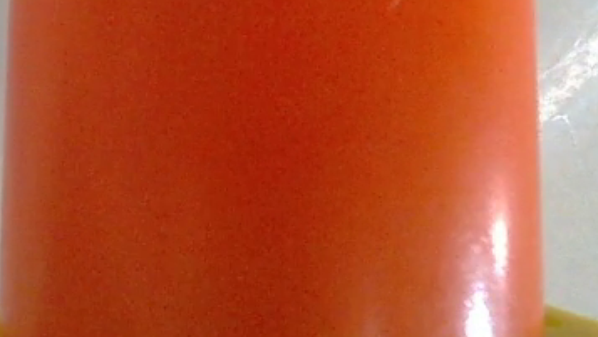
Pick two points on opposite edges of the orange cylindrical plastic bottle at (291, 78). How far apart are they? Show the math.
Physical size ~ 5.3 cm
Endpoints: (9, 78), (535, 78)
Size in the image = 535 - 9 = 526 px
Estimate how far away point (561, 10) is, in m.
0.124
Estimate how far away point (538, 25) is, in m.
0.126
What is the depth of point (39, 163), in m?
0.061
